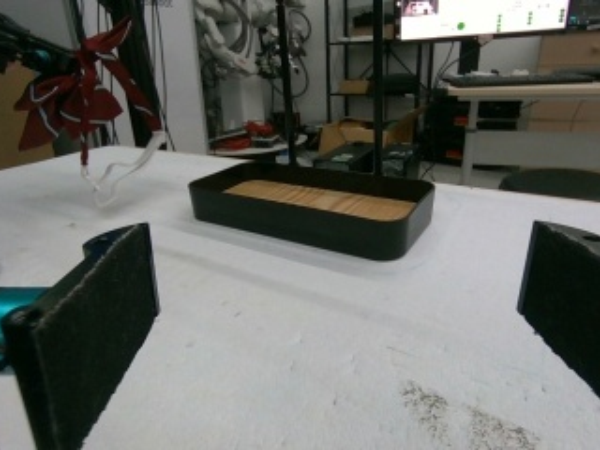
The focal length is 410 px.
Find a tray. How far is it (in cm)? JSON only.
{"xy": [345, 225], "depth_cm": 28.1}
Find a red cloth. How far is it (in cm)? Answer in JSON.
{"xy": [72, 105], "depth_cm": 38.0}
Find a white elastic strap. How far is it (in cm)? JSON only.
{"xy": [105, 190], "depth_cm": 42.7}
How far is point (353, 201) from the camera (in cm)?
35.9
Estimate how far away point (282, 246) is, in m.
0.306
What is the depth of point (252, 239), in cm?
32.0
